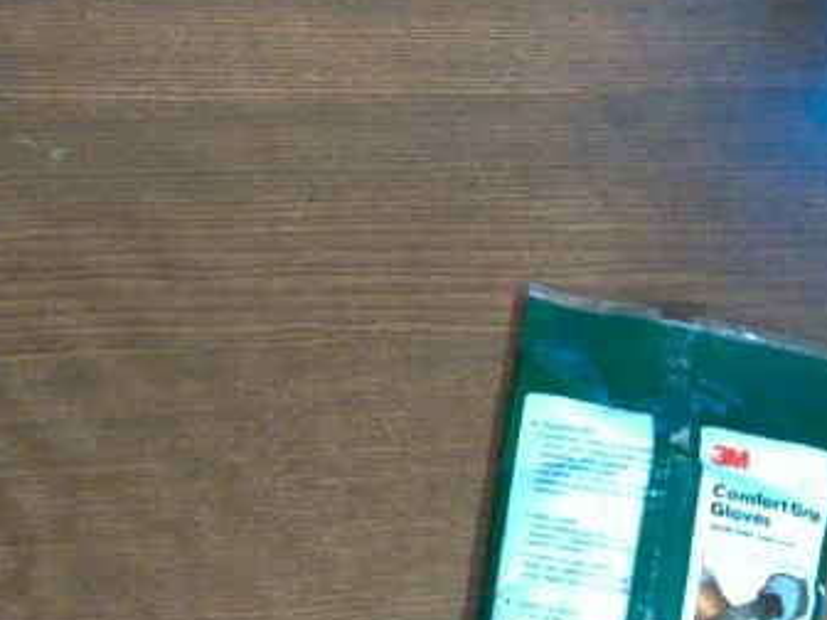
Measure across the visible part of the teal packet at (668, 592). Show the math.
True size ≈ 13.0 cm
Edges: (490, 568), (819, 614)
Size in the image = √((819 − 490)² + (614 − 568)²) = 332 px
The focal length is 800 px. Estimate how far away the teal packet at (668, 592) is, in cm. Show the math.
Depth = focal length × true size ÷ size in the image = 800 × 13.0 ÷ 332 = 31.3 cm
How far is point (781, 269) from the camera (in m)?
0.344
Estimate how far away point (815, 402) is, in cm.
32.6
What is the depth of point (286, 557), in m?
0.309
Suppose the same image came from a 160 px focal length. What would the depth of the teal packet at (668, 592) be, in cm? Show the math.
Depth = focal length × true size ÷ size in the image = 160 × 13.0 ÷ 332 = 6.3 cm
